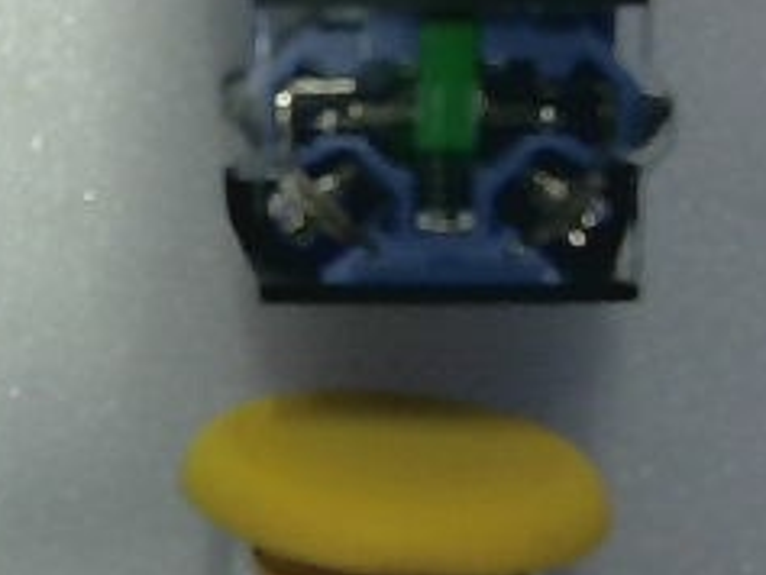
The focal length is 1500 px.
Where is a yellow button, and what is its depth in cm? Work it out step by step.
Pixel: (337, 482)
Edge pixels: (185, 473), (604, 499)
Span in the image = sqrt((604 - 185)**2 + (499 - 473)**2) = 420 px
Physical span ~ 3.8 cm
Distance from the camera = focal length * physical span / span in the image = 1500 * 3.8 / 420 = 13.6 cm
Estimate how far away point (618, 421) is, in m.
0.16
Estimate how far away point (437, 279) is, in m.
0.13
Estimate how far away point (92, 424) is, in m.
0.16
